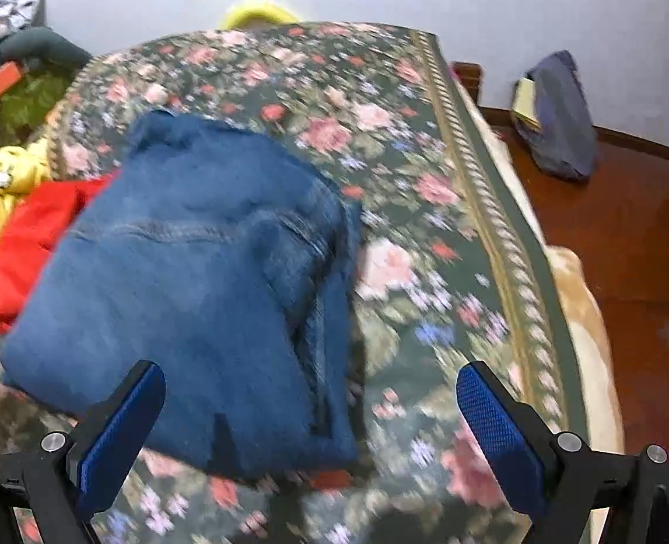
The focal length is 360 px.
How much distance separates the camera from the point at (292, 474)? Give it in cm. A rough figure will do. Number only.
19

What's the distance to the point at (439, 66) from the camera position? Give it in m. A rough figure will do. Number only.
0.55

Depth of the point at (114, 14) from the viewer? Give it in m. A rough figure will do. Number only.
1.03

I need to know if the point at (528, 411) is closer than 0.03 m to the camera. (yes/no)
No.

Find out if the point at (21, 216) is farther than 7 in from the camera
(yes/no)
Yes.

